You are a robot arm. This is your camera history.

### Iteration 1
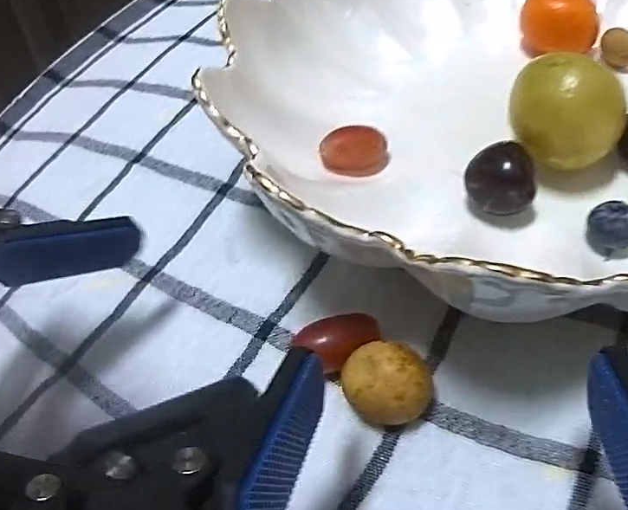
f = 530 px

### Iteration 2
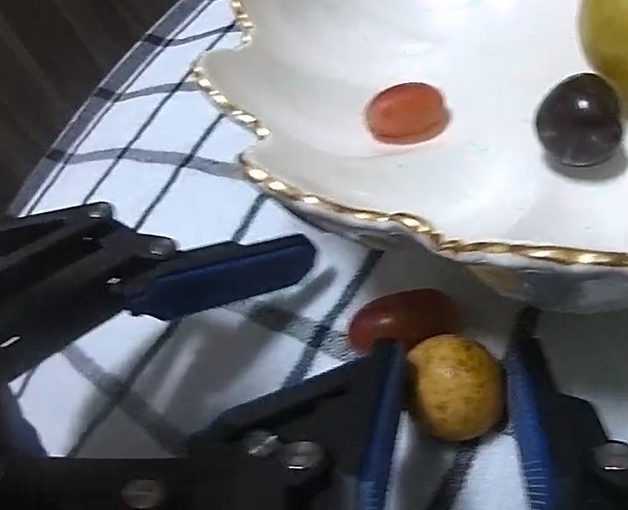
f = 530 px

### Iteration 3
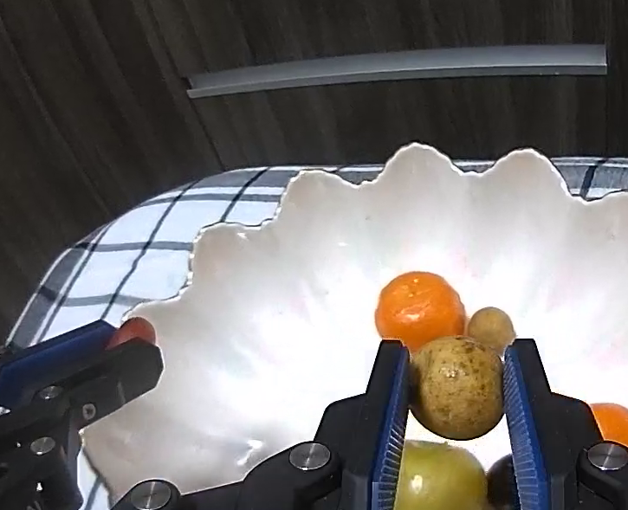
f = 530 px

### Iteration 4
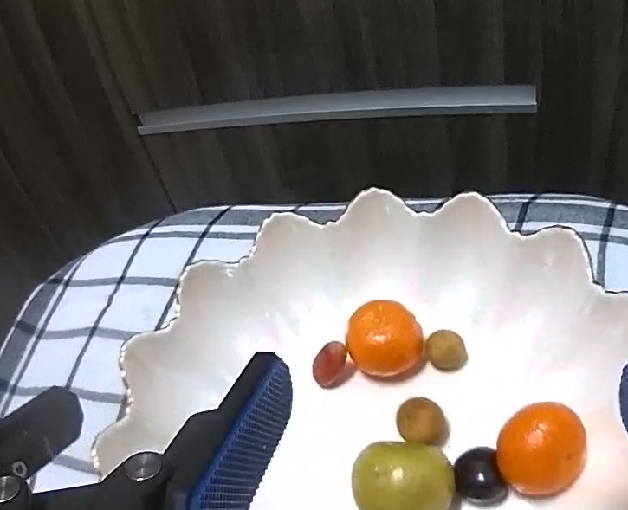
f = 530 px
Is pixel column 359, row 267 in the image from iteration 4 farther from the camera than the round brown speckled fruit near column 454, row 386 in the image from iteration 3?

yes

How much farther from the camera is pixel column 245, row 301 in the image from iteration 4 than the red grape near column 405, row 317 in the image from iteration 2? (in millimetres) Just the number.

194

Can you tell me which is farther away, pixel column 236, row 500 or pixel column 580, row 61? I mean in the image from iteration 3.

pixel column 580, row 61

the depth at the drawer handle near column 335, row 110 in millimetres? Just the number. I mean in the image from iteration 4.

675

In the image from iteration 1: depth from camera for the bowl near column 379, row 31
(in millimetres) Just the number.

274

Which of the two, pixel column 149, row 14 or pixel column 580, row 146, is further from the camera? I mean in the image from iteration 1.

pixel column 149, row 14

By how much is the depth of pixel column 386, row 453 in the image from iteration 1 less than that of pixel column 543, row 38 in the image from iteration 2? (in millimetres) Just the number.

33

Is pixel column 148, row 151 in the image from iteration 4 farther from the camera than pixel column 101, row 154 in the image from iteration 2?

yes

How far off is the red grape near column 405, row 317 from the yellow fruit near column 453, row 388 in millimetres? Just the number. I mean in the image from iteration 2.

28

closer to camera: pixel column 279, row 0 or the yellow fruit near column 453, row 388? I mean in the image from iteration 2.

yellow fruit near column 453, row 388

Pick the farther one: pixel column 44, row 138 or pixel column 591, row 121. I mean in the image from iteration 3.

pixel column 44, row 138

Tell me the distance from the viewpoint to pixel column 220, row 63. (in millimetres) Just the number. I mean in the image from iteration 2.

159

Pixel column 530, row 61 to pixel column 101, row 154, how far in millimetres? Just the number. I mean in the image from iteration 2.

247

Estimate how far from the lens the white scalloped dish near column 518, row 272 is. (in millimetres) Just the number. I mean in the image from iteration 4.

286

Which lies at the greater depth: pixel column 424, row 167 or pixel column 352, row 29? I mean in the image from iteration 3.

pixel column 352, row 29

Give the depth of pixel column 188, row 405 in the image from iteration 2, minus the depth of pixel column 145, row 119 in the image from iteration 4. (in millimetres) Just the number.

-607

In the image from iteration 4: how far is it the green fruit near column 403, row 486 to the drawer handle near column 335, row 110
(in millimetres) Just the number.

541

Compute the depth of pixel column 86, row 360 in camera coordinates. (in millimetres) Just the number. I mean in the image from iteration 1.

199

